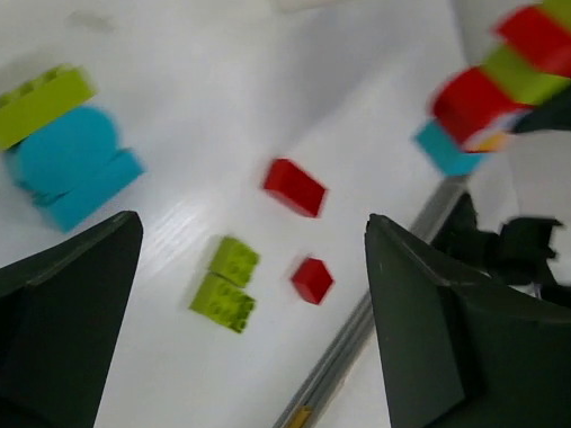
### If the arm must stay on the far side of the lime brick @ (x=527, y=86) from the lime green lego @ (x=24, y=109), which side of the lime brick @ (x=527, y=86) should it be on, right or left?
right

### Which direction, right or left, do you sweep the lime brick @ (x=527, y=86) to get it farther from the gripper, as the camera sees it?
right

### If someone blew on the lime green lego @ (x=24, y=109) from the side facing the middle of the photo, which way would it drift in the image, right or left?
left

